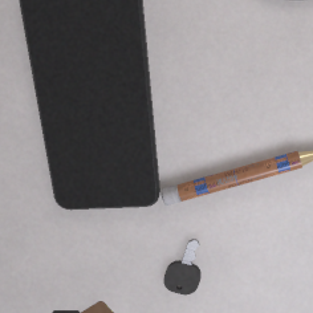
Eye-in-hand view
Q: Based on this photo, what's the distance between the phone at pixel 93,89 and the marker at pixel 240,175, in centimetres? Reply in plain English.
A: From the phone at pixel 93,89 to the marker at pixel 240,175 it is 10.4 cm.
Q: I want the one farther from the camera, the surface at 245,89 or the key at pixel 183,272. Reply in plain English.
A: Comparing the surface at 245,89 with the key at pixel 183,272, the object at greater depth is the key at pixel 183,272.
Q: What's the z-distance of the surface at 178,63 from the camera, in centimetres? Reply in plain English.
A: Along the camera's viewing axis, the surface at 178,63 is 27.6 cm out.
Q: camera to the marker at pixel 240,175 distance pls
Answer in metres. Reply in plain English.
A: From where the picture was taken, the marker at pixel 240,175 is about 0.284 m away.
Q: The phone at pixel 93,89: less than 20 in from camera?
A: yep
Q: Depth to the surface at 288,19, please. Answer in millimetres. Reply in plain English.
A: The range from the camera to the surface at 288,19 is 259 mm.
